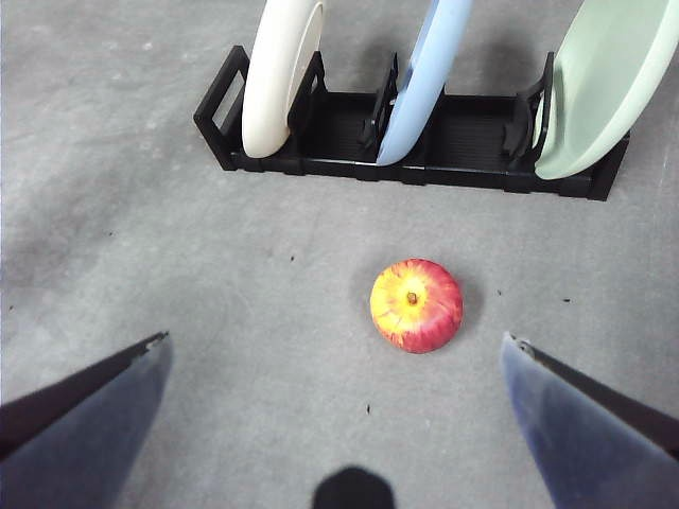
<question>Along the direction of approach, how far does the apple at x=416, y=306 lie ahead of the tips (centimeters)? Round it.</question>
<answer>20 centimeters.</answer>
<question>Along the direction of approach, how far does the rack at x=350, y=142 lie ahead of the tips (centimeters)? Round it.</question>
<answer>42 centimeters.</answer>
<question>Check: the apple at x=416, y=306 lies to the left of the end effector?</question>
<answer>No.</answer>
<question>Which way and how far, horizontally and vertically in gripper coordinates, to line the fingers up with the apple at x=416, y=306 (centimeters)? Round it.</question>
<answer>Right 5 centimeters, then down 9 centimeters.</answer>
